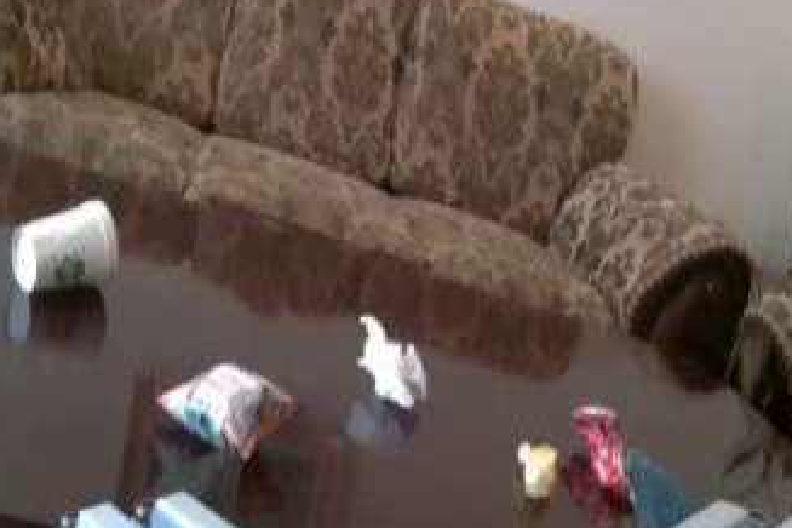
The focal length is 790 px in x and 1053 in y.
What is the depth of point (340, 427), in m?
0.852
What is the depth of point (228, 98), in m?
2.312
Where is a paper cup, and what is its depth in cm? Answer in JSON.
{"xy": [61, 250], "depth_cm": 87.5}
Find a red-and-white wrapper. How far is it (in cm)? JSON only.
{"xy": [233, 408], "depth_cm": 70.7}
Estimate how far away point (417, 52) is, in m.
2.426
